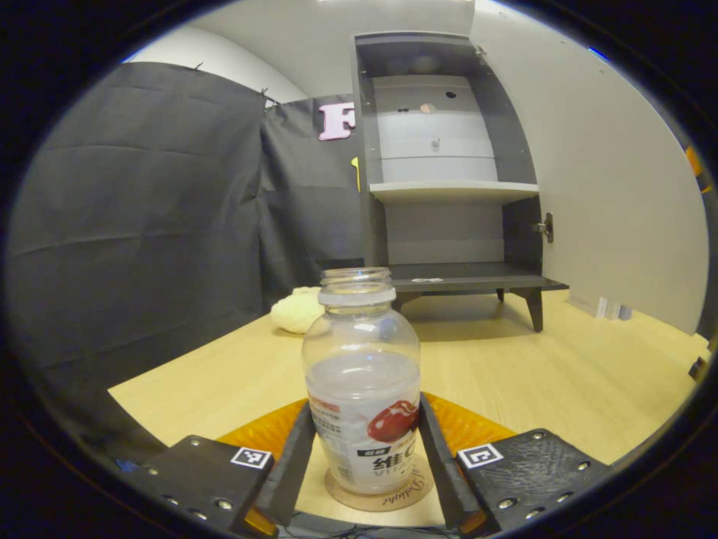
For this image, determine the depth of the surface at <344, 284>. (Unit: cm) 11.5 centimeters from the camera.
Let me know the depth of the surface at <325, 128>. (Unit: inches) The depth is 47.2 inches.
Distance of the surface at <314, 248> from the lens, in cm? 115.9 centimeters, roughly.
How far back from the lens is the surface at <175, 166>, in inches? It's 27.7 inches away.
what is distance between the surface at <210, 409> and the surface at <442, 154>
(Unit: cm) The distance is about 88.7 centimeters.
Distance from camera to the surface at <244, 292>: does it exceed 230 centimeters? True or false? false
